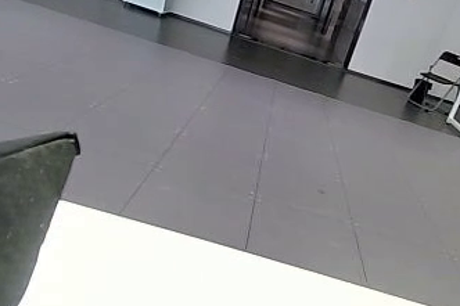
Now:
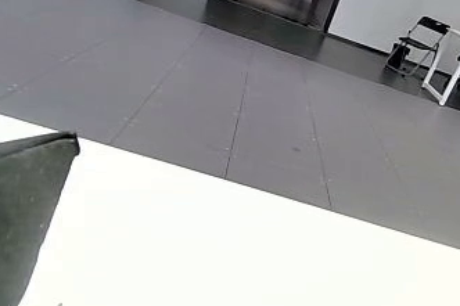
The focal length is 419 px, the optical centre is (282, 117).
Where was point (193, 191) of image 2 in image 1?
[228, 269]
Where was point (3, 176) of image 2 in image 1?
on the gripper
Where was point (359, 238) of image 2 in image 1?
out of view
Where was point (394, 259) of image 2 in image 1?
out of view
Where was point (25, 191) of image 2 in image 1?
on the gripper
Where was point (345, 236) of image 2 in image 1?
out of view
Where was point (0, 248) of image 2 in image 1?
on the gripper
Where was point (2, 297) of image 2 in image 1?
on the gripper
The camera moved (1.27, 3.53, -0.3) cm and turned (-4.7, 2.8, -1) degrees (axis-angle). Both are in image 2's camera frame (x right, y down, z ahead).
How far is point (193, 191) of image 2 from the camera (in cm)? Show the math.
Same point in image 1: (228, 269)
Lens distortion: small
Corrected for the turn = (228, 269) rotated by (4.7, -2.8, 1) degrees = (206, 231)
Disparity in y = 231 - 191 = 40 px
Pixels from centre = 231 - 117 = 114 px
Depth = (focal length * move down - pixels from centre * move ahead) / disparity = (419 * 3.53 - 114 * (-0.3)) / 40 = (1479.07 - (-34.2)) / 40 = 1513.27 / 40 = 37.8 cm
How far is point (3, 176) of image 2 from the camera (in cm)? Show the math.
Same point in image 1: it moves with the camera, so can't triangulate
Depth ~ 7.2 cm
